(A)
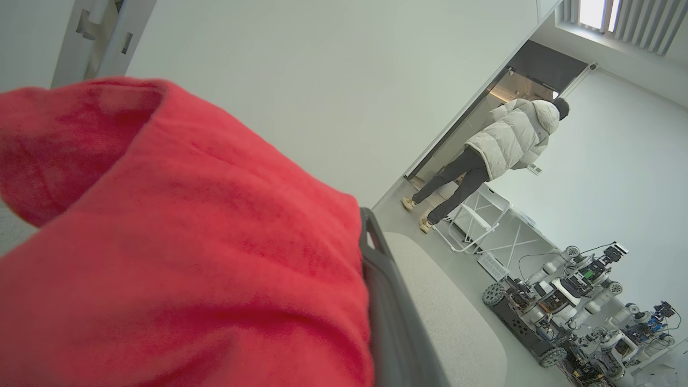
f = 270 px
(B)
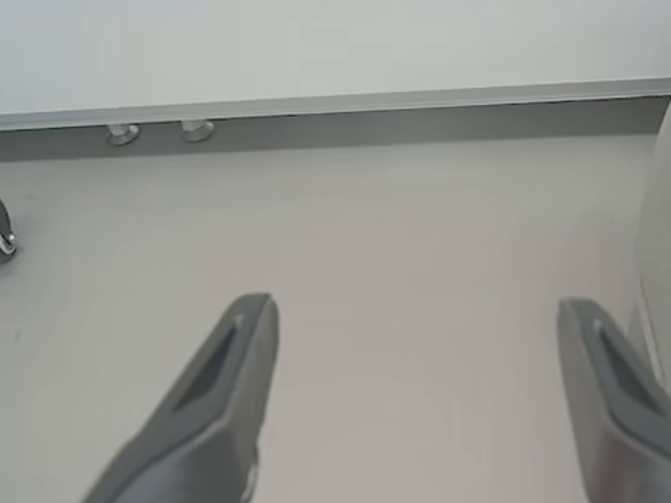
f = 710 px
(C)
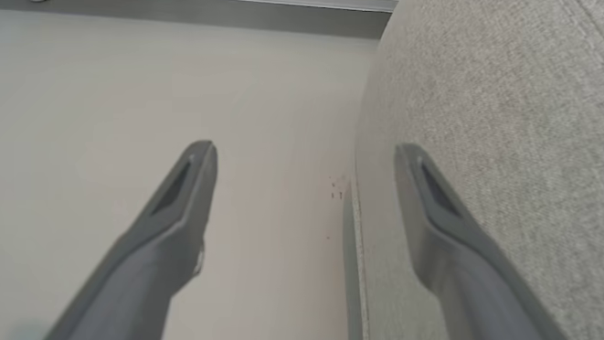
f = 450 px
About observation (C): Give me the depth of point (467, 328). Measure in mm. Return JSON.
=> {"result_mm": 71}
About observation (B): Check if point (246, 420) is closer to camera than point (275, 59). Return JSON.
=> {"result": true}
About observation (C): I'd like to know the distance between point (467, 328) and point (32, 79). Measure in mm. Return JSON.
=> {"result_mm": 648}
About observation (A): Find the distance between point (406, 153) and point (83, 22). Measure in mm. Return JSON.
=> {"result_mm": 894}
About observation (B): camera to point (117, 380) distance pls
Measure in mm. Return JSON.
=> {"result_mm": 654}
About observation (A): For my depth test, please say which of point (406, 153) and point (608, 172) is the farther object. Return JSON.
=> {"result": "point (608, 172)"}
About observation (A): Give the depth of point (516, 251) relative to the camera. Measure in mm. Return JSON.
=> {"result_mm": 2827}
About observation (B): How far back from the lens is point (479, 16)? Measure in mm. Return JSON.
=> {"result_mm": 677}
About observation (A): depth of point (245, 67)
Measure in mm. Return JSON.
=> {"result_mm": 523}
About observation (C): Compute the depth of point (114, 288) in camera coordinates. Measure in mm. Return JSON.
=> {"result_mm": 72}
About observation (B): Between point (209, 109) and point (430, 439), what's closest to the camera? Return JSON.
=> {"result": "point (430, 439)"}
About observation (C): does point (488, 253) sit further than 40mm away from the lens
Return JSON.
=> {"result": true}
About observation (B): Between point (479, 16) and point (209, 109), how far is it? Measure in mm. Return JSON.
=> {"result_mm": 309}
